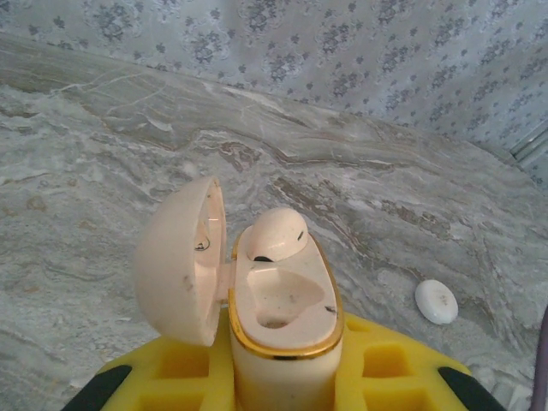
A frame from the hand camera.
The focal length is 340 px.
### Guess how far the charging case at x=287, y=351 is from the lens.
5.5 centimetres

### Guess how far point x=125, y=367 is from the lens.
6.3 centimetres

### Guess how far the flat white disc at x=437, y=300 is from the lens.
36.1 centimetres

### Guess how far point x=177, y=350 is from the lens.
6.8 centimetres

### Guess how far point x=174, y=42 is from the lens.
43.2 centimetres

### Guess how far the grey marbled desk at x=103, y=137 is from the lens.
33.7 centimetres

